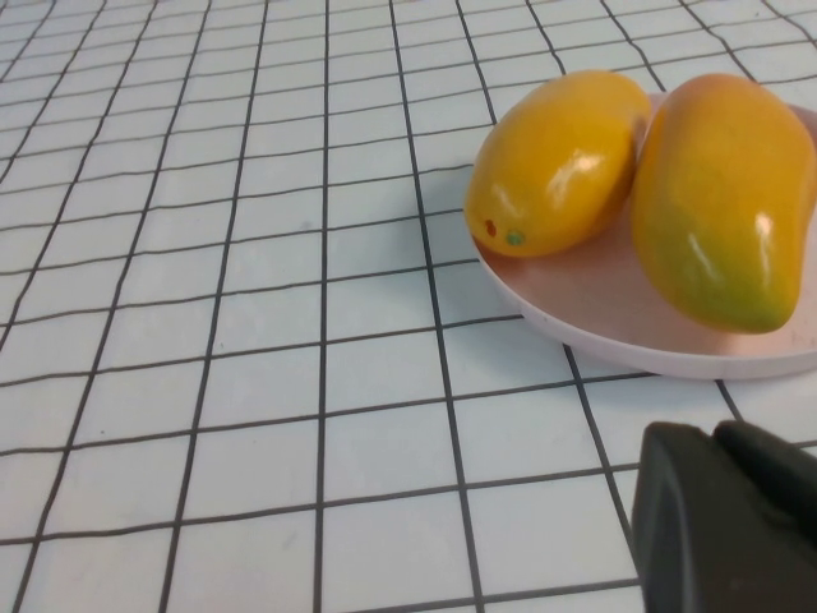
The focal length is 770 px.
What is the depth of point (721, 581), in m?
0.07
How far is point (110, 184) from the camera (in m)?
0.44
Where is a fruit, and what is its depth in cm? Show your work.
Position in the image: (561, 160)
Opposite edges: (485, 142), (626, 184)
Apparent size = √((626 − 485)² + (184 − 142)²) = 147 px
Physical size ≈ 6.0 cm
Depth = focal length × physical size ÷ apparent size = 770 × 6.0 ÷ 147 = 31.4 cm
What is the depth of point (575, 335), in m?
0.28
